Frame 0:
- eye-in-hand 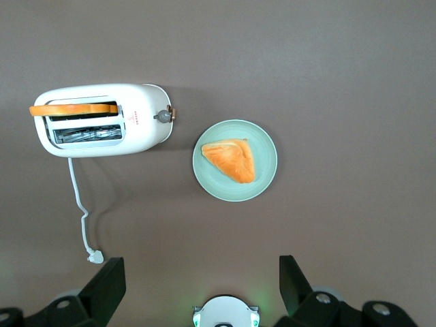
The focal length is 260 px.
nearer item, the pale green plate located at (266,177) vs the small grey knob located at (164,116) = small grey knob
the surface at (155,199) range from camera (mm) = 675
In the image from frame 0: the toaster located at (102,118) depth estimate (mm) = 473
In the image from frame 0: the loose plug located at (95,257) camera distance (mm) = 700
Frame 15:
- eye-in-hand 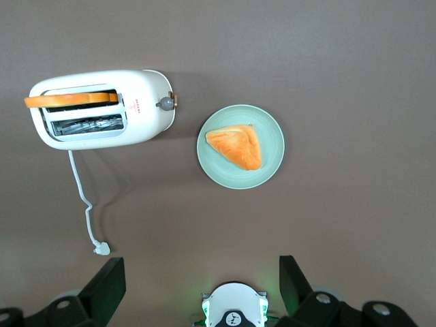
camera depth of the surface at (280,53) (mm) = 558
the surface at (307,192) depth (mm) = 651
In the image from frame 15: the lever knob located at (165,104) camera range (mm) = 455
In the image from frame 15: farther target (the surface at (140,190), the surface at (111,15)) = surface at (140,190)
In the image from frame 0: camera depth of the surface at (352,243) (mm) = 683
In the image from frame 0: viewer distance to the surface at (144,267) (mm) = 727
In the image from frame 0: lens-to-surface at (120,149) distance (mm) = 480
